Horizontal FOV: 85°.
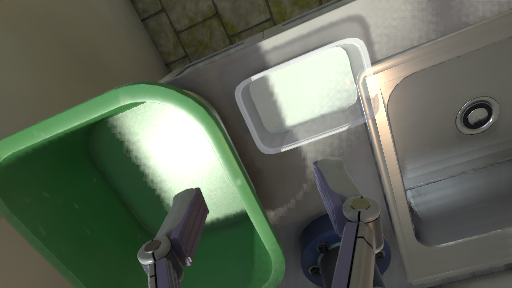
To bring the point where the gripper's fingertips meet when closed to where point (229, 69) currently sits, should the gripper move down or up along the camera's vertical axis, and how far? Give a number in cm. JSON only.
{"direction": "up", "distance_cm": 13.9}

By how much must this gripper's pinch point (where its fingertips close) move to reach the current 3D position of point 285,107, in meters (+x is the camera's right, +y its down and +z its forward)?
(0.044, -0.082, 0.306)

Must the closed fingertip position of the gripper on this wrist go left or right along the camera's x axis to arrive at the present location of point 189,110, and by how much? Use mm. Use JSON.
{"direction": "left", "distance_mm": 71}

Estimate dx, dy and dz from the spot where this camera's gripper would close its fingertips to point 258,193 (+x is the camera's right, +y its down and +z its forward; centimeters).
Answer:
(0.3, 6.6, 39.6)

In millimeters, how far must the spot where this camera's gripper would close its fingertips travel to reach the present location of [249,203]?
226

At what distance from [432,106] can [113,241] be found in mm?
696

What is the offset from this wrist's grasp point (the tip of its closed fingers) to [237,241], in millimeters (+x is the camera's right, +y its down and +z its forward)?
(-35, 151, 384)

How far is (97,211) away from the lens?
18.74 inches

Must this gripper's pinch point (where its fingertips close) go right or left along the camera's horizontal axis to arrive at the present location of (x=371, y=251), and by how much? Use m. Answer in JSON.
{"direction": "right", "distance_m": 0.033}

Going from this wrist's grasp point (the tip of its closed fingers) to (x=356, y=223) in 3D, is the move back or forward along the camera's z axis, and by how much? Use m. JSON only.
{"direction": "back", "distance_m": 0.038}

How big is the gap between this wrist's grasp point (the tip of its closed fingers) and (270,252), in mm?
284

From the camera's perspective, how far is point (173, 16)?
1.229m

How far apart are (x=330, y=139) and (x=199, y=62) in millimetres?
777

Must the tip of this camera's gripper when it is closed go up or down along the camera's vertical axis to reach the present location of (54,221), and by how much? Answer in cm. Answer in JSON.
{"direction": "down", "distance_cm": 8.7}

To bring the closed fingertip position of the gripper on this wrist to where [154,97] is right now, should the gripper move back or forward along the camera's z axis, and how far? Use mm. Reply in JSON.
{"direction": "forward", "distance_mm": 163}

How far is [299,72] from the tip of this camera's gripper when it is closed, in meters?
0.317

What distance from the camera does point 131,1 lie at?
1.207 m

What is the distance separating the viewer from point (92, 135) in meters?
0.474

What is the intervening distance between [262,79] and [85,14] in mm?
771

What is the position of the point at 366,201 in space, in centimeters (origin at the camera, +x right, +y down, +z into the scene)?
(3.7, 1.9, 9.4)
